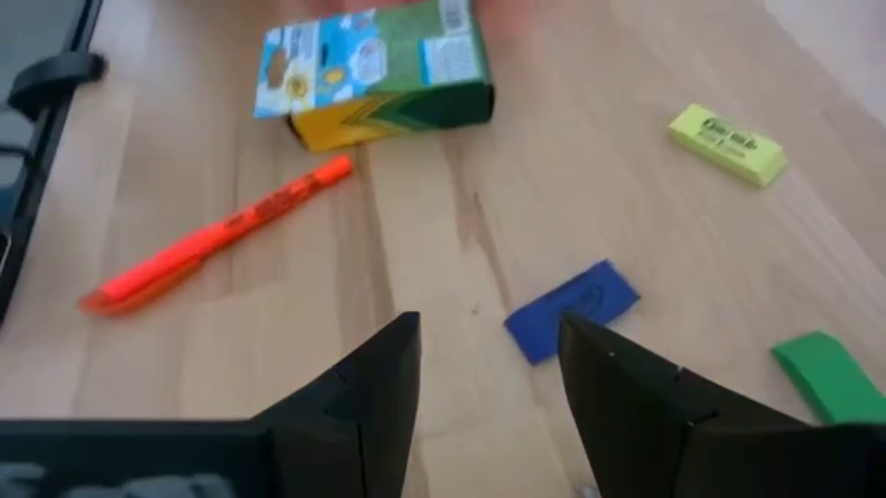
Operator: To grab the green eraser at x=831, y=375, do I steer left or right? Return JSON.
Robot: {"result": "right"}
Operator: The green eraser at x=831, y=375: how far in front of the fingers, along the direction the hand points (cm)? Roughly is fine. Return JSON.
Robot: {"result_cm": 3}
